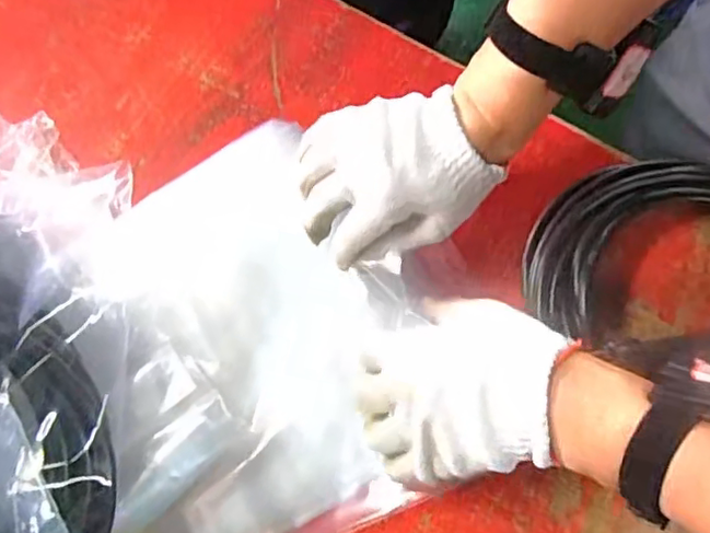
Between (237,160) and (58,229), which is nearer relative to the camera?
(58,229)

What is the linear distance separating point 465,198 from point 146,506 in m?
0.315

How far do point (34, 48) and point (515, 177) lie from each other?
1.504 ft

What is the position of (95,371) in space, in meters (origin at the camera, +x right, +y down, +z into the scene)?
(-0.192, 0.077, 0.481)

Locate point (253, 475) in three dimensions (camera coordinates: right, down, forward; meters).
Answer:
(-0.081, 0.164, 0.522)

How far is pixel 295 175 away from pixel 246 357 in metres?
0.152

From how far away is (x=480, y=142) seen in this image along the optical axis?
1.455 feet

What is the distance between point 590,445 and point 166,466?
284 mm

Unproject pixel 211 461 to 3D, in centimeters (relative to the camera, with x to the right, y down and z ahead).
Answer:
(-10.7, 14.4, 48.9)

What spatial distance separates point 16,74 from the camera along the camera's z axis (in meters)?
0.587

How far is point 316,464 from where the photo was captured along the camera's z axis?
52.1 centimetres

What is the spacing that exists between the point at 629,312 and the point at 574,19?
26.6 centimetres

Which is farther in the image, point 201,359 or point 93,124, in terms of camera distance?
point 93,124

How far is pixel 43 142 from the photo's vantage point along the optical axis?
1.823 ft

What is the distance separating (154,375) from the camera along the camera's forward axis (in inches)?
19.68

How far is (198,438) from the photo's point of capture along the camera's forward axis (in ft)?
1.567

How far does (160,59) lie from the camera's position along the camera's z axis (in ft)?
1.946

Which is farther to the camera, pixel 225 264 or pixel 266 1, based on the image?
pixel 266 1

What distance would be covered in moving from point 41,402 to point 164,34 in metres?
0.353

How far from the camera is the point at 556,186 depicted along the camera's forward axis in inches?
22.04

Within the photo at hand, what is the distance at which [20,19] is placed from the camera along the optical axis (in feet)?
1.973
